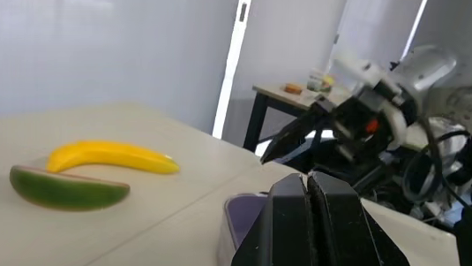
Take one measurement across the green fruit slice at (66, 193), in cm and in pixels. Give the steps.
Actual size ~ 4.3 cm
Edges: (64, 210), (70, 175)
Size in the image = sqrt((70 - 64)**2 + (210 - 175)**2) = 36 px
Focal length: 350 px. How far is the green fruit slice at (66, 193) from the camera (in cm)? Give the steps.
Distance = focal length * actual size / size in the image = 350 * 4.3 / 36 = 41.8 cm
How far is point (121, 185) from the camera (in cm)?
45.7
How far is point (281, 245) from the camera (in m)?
0.063
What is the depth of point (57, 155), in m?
0.481
